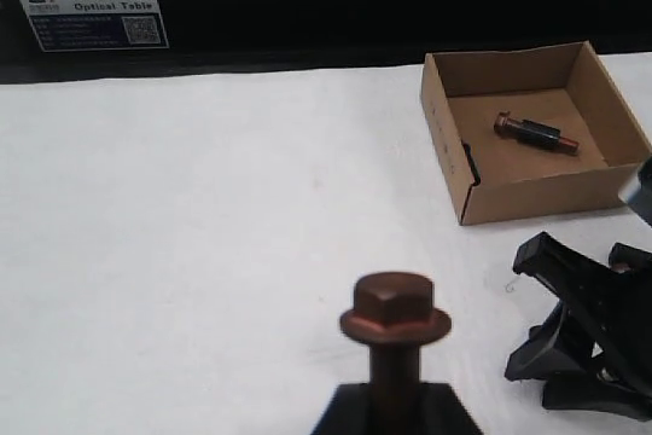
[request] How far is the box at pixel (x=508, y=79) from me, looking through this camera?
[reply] around 21.0 inches
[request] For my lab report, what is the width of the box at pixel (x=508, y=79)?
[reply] around 6.2 inches
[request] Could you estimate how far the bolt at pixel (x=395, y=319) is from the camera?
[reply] around 3.9 inches
